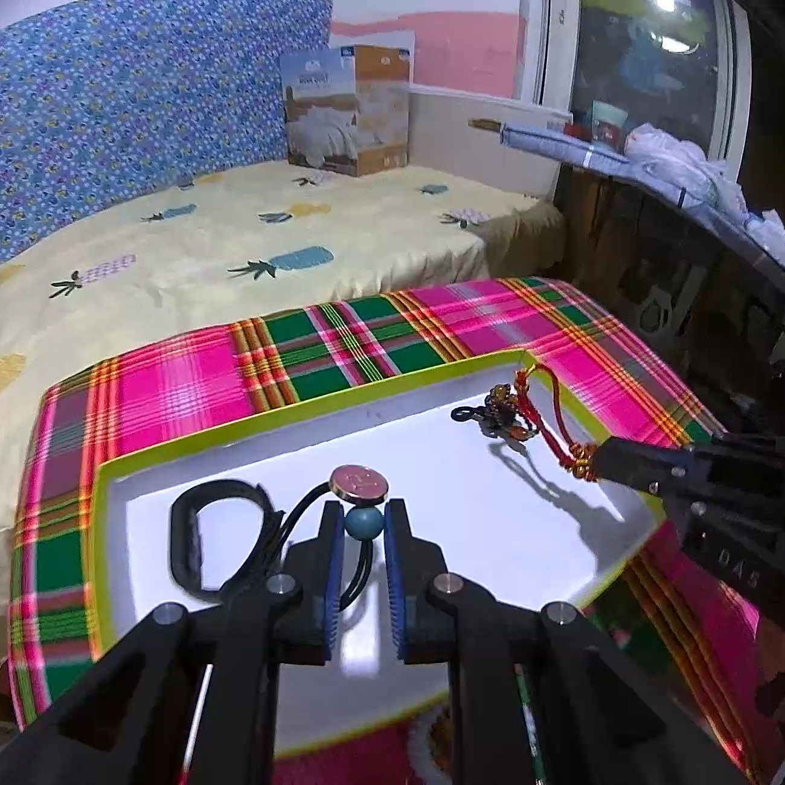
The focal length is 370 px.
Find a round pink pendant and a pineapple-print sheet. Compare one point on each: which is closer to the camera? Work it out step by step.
Round pink pendant: pixel (358, 483), depth ≈ 12.5 cm
Pineapple-print sheet: pixel (185, 272), depth ≈ 54.6 cm
Depths: 12.5 < 54.6
Closer: round pink pendant
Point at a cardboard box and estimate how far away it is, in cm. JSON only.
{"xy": [349, 108], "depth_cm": 92.2}
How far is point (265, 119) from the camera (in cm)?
106.1
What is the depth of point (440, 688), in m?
0.125
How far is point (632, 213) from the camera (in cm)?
81.4
